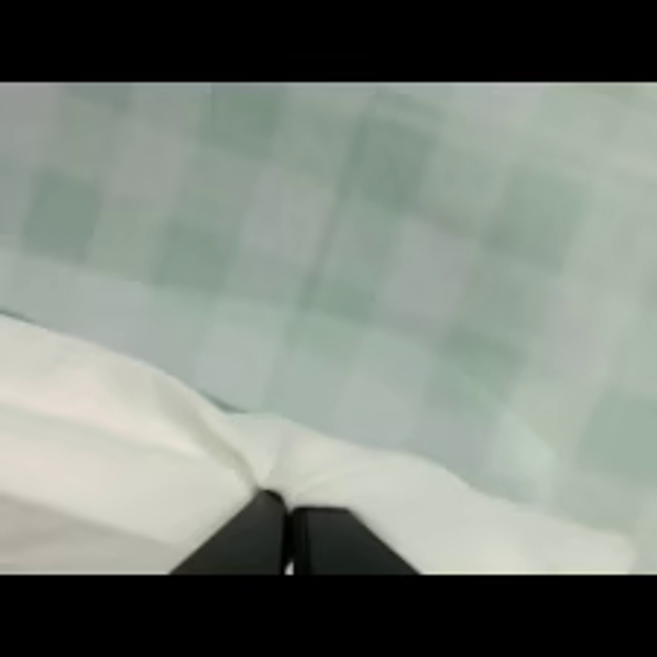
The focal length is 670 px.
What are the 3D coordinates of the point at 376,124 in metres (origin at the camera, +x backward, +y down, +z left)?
(-0.340, -0.122, -0.046)

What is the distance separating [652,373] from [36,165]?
340mm

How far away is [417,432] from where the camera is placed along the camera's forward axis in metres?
0.352

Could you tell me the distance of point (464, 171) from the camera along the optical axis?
1.099ft

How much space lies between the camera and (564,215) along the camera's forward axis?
1.080 ft

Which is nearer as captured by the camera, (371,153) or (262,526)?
(262,526)

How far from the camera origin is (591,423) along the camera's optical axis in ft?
1.103

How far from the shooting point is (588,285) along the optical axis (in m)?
0.330

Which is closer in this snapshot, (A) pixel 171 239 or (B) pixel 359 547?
(B) pixel 359 547

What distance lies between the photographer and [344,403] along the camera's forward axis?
357 millimetres

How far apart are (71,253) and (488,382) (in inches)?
9.26

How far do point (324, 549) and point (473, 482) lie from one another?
0.743 ft

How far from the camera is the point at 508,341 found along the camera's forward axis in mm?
338

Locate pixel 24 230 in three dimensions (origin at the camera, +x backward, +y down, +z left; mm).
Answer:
(-376, -76, 145)

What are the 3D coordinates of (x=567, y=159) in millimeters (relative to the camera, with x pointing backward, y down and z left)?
(-326, -100, -137)

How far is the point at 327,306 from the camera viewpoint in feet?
1.156

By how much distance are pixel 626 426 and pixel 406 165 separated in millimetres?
170

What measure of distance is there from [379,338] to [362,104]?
0.391 feet

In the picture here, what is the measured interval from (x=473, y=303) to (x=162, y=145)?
0.183 meters

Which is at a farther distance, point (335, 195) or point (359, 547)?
point (335, 195)

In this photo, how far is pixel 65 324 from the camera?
378 millimetres
